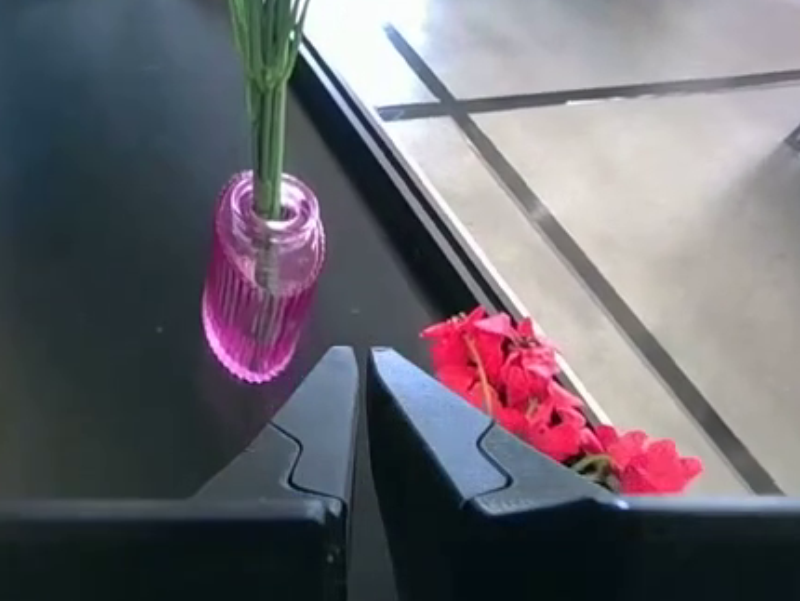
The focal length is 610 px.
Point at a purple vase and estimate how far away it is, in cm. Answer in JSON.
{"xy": [266, 252], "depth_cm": 21.5}
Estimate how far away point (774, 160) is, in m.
2.155
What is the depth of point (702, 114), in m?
2.258
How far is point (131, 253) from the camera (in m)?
0.304
